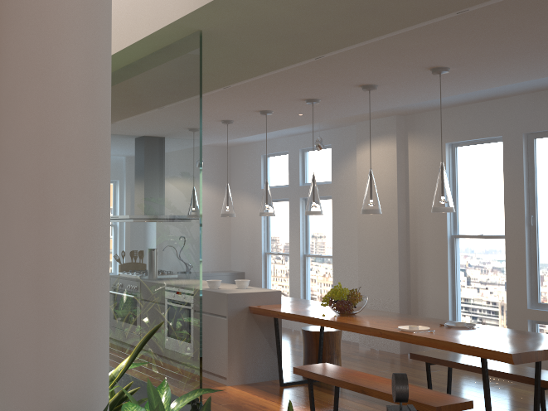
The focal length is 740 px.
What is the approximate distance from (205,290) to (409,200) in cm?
276

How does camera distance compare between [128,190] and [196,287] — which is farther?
[128,190]

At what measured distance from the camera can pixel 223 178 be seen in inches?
461

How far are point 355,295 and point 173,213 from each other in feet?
10.9

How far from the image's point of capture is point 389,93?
19.8ft

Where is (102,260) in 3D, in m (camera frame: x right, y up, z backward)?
(-0.47, -0.15, -2.00)

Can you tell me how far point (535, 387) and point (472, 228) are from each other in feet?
9.96

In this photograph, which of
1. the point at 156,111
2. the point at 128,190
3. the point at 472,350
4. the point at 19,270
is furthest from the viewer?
the point at 472,350

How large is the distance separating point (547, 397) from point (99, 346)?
5360 mm

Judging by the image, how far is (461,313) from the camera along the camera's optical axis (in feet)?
26.1

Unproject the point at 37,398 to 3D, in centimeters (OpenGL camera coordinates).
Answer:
(-61, -50, -187)

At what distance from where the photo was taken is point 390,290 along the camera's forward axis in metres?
8.56

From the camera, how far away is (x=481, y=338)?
497 cm

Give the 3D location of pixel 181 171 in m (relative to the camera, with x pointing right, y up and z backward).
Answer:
(-0.40, 0.14, -3.15)

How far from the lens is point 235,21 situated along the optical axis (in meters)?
2.92

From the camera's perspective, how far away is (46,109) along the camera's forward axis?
1.90m

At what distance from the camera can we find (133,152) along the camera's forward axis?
3584 mm

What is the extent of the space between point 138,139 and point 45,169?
166cm

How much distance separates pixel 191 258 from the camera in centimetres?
307

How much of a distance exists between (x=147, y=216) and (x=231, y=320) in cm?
344

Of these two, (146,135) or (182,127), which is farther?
(146,135)

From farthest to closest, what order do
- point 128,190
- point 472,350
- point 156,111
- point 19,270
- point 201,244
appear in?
point 472,350 → point 128,190 → point 156,111 → point 201,244 → point 19,270

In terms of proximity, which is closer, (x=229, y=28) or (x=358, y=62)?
(x=229, y=28)
